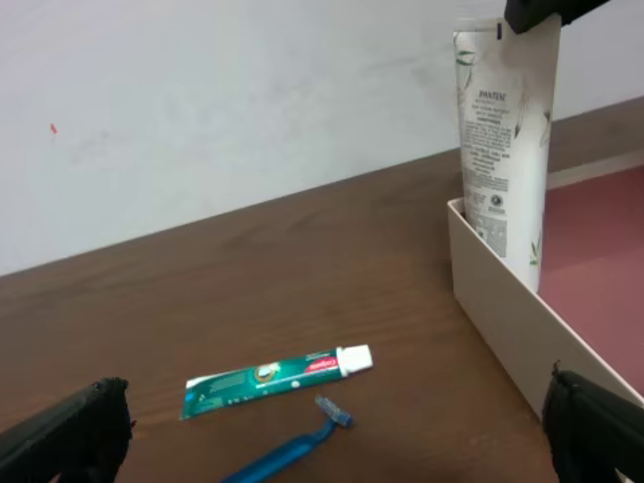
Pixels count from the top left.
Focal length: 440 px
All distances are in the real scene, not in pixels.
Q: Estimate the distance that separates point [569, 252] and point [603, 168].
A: 7.2 cm
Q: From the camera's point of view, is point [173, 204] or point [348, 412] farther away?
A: point [173, 204]
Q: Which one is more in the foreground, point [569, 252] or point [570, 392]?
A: point [570, 392]
